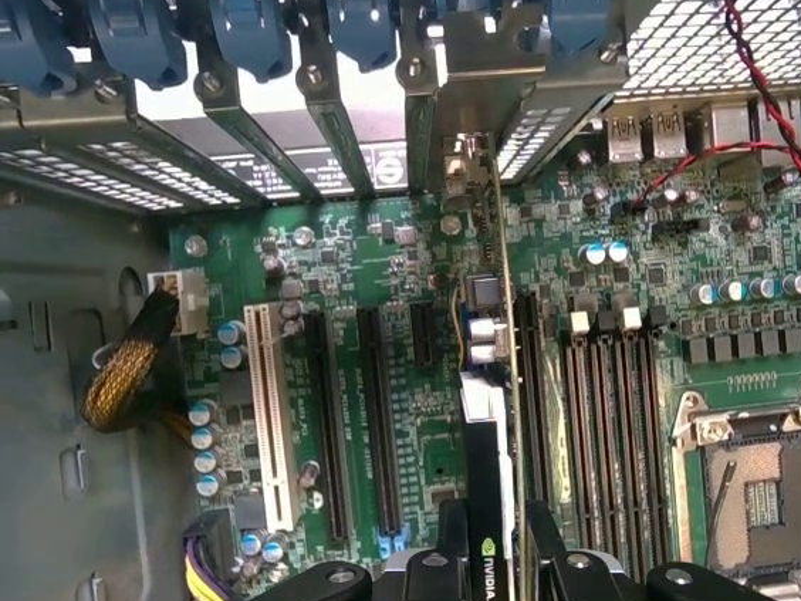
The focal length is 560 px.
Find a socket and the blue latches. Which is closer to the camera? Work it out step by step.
Socket: pixel (761, 493), depth ≈ 23.5 cm
Blue latches: pixel (355, 12), depth ≈ 9.8 cm
Depths: 9.8 < 23.5
Answer: blue latches
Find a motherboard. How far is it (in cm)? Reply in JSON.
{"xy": [355, 260], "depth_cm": 22.3}
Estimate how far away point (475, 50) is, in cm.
11.1
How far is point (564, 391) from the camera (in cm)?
22.9
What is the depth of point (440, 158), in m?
0.171
